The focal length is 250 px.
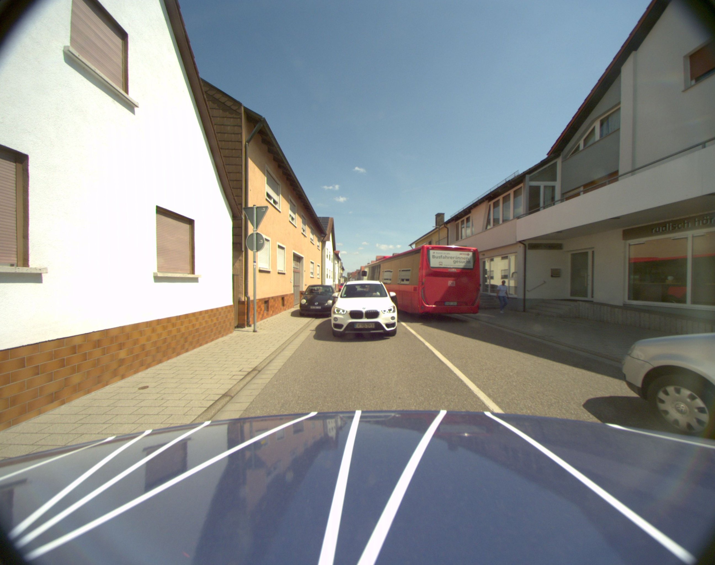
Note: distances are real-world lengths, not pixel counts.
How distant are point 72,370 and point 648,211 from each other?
12346mm

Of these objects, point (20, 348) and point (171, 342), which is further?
point (171, 342)

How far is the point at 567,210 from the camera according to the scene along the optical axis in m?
9.35

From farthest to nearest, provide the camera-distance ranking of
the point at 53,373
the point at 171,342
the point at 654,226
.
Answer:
the point at 654,226 → the point at 171,342 → the point at 53,373

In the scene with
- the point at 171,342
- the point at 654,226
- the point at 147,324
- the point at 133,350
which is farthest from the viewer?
the point at 654,226

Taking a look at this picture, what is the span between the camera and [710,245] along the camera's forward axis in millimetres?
10417

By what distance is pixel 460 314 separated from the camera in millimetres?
9212

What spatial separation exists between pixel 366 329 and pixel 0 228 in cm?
579

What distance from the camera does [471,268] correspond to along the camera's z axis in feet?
30.7

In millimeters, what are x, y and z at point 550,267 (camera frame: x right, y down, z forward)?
(9372, -879, 12278)

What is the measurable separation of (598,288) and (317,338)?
1172 centimetres

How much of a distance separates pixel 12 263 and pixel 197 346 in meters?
3.43

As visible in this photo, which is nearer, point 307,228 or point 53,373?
point 53,373

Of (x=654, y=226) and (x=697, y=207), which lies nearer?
(x=697, y=207)

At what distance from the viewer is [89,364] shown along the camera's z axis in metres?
3.33

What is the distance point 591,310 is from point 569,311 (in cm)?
71

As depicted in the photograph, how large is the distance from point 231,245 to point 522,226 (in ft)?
41.1

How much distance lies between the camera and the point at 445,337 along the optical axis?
301 inches

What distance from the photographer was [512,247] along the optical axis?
43.2ft

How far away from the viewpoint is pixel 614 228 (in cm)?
886

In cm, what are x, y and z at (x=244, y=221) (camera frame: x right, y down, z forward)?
(-339, -189, 745)

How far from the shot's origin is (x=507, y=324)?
33.1ft

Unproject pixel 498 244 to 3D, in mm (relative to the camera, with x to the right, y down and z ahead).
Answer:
(7773, -2237, 13936)
